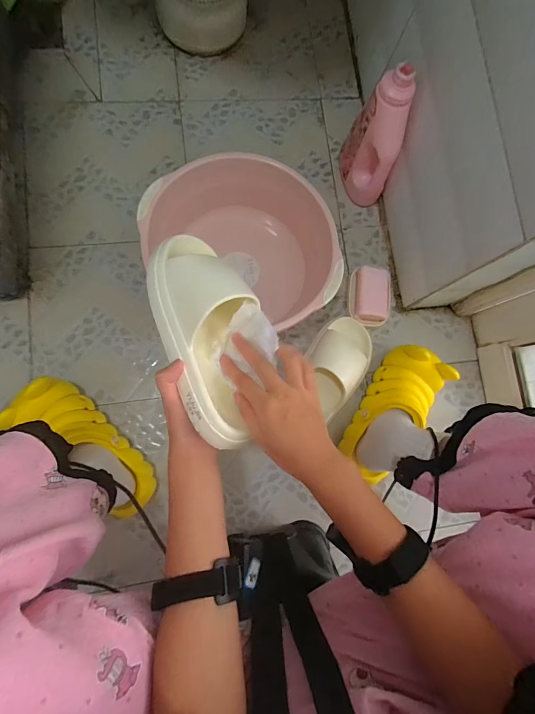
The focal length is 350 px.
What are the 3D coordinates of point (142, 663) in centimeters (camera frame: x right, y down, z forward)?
(-9.9, 24.3, 27.7)

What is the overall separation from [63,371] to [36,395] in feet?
0.36

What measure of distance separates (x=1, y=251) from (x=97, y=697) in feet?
1.93

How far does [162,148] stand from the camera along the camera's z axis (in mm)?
692

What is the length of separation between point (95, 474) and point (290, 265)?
474 millimetres

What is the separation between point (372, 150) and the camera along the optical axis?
2.011ft

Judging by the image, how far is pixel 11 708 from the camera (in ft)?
0.65

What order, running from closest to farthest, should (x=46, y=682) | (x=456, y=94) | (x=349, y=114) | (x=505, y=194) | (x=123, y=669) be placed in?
(x=46, y=682)
(x=123, y=669)
(x=505, y=194)
(x=456, y=94)
(x=349, y=114)

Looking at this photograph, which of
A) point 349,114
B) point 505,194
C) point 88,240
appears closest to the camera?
point 505,194

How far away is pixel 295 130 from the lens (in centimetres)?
73.1

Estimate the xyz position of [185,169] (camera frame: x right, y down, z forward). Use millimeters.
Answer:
(-132, -302, 564)

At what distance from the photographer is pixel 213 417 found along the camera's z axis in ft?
1.19

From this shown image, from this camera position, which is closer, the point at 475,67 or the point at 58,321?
the point at 475,67

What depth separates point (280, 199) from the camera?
614mm

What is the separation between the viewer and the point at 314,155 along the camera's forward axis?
2.354 feet

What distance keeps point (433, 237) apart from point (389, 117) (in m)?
0.20

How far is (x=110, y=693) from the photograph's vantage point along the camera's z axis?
245 millimetres

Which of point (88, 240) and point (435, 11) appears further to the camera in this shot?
point (88, 240)

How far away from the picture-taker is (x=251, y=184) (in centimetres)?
60.8

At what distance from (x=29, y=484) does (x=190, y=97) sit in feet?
2.46

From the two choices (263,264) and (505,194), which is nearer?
(505,194)

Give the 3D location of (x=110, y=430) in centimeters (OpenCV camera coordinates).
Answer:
(-25.0, 11.6, 55.6)

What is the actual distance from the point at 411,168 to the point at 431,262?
17.4 centimetres
